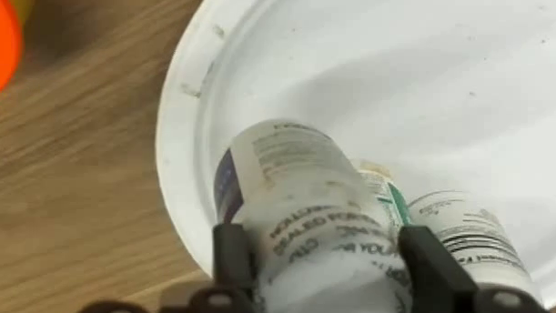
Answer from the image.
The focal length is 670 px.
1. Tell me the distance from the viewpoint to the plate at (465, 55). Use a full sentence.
The distance between the lens and the plate at (465, 55) is 27.7 cm.
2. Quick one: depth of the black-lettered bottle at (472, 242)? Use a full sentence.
The black-lettered bottle at (472, 242) is at a depth of 27.7 cm.
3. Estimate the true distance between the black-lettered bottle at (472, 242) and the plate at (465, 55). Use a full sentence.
From the black-lettered bottle at (472, 242) to the plate at (465, 55) it is 7.5 cm.
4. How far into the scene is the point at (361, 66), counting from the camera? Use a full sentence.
Measured from the camera, the point at (361, 66) is 27.6 cm away.
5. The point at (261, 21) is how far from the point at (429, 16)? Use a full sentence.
distance from the point at (429, 16) to the point at (261, 21) is roughly 6.5 cm
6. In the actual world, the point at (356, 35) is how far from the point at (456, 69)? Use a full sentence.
The estimated distance from the point at (456, 69) to the point at (356, 35) is 4.4 cm.
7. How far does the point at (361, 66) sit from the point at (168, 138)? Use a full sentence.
The direct distance between the point at (168, 138) and the point at (361, 66) works out to 8.3 cm.
